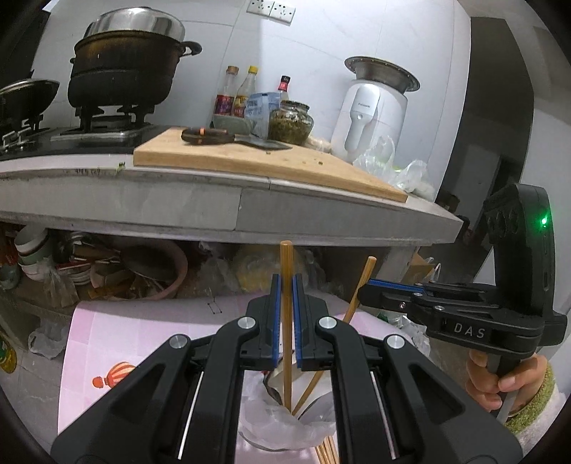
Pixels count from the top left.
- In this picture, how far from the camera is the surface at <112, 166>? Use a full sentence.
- The surface at <112, 166> sits 18.2 centimeters from the camera.
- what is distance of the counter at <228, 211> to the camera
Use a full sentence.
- From the viewpoint of this photo, the counter at <228, 211> is 25.5 centimeters away.
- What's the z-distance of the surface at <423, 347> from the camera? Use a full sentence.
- The distance between the camera and the surface at <423, 347> comes out to 91.0 centimeters.
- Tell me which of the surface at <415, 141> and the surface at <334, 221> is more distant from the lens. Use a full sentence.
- In terms of distance to the camera, between the surface at <415, 141> and the surface at <334, 221> the larger belongs to the surface at <415, 141>.
